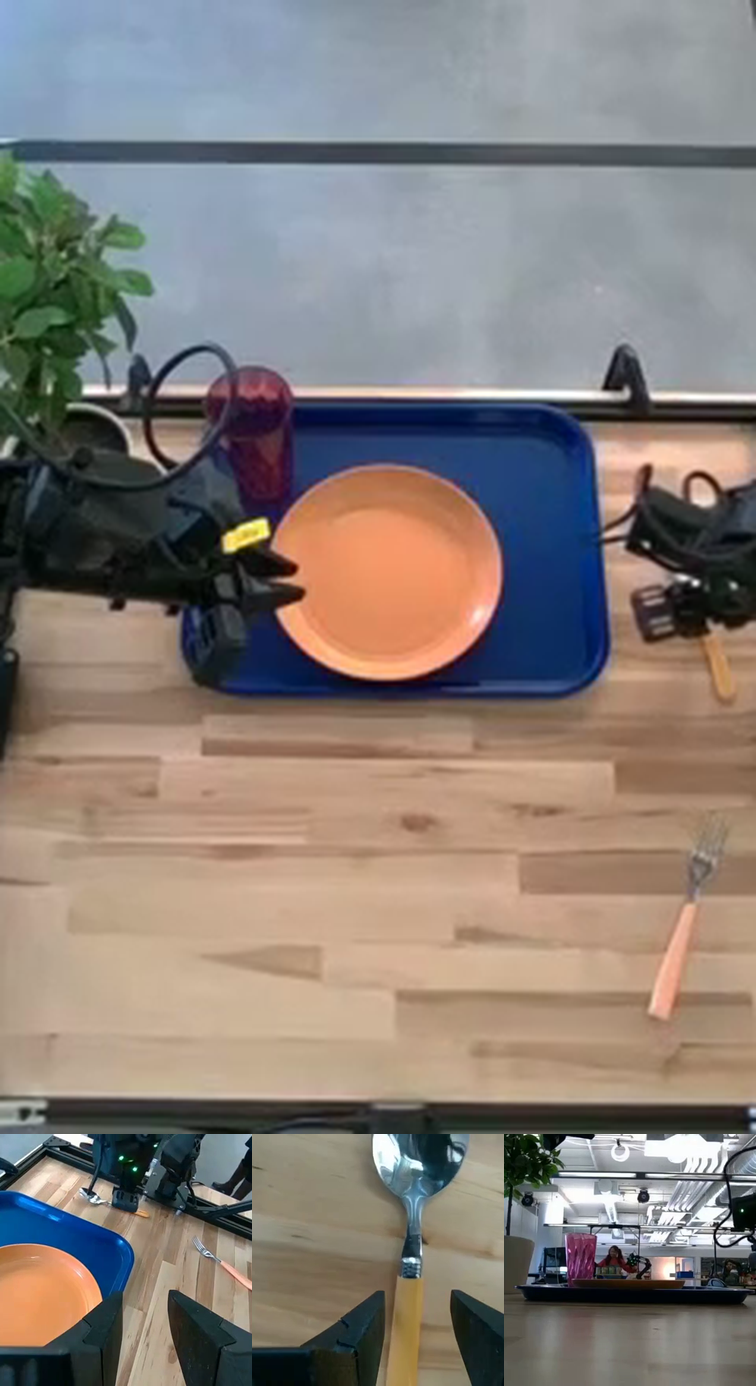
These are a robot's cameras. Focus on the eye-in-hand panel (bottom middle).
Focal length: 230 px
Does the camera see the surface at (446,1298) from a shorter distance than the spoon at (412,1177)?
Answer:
No
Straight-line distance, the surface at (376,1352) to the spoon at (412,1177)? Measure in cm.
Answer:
Approx. 7.7 centimetres
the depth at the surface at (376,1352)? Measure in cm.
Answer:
Approx. 8.3 centimetres
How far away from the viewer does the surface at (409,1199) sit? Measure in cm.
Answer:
Approx. 10.7 centimetres
